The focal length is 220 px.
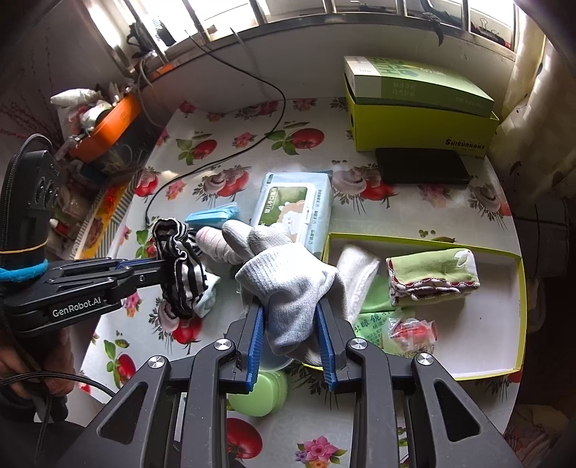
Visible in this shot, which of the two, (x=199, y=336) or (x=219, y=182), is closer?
(x=199, y=336)

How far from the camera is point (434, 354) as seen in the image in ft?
0.623

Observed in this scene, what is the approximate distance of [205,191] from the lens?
1.297 ft

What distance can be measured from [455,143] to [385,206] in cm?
19.9

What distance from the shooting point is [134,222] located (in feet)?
1.364

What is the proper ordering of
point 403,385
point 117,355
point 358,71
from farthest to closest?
point 117,355
point 358,71
point 403,385

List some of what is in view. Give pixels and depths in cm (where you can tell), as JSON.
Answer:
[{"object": "white towel", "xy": [356, 273], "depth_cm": 23.6}, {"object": "green round lid", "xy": [257, 392]}, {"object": "grey knit glove", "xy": [284, 280], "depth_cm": 10.6}, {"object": "folded green cloth", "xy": [432, 273], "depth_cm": 20.1}]

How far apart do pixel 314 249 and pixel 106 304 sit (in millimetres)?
190

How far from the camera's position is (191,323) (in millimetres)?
288

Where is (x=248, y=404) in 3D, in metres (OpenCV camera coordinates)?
(-0.037, 0.154, 0.171)

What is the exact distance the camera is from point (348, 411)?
193 mm

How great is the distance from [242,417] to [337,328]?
0.236 meters

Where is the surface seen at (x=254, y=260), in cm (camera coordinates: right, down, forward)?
(-1.7, 0.8, 11.2)

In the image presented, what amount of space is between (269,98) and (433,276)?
51.3 centimetres

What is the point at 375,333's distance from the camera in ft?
0.700

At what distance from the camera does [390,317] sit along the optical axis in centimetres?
20.6

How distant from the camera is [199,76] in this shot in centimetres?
40.0
